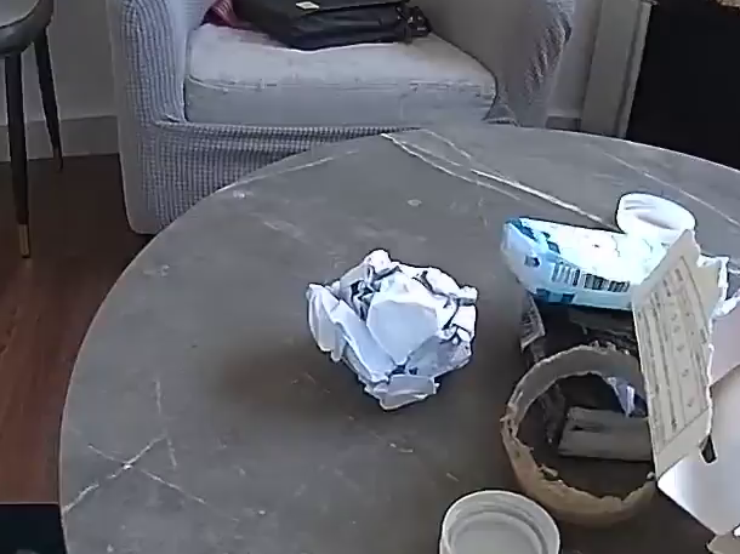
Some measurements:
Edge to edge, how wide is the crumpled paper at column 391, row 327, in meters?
0.046 m
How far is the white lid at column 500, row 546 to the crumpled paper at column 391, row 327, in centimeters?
7.2 cm
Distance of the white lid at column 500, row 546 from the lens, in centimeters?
19.1 cm
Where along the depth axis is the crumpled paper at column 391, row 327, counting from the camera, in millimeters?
222 mm
